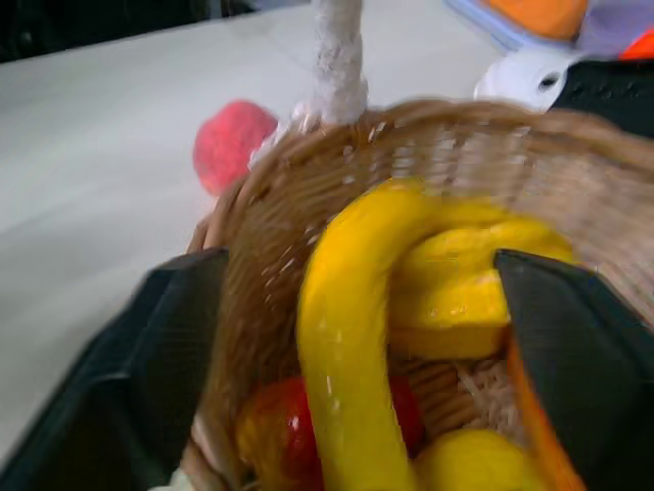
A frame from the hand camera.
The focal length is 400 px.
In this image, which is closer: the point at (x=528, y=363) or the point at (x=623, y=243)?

the point at (x=528, y=363)

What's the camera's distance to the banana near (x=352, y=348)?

roughly 13.0 cm

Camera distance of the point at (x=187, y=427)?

roughly 7.2 cm

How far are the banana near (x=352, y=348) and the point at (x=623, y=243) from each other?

roughly 13.5 cm

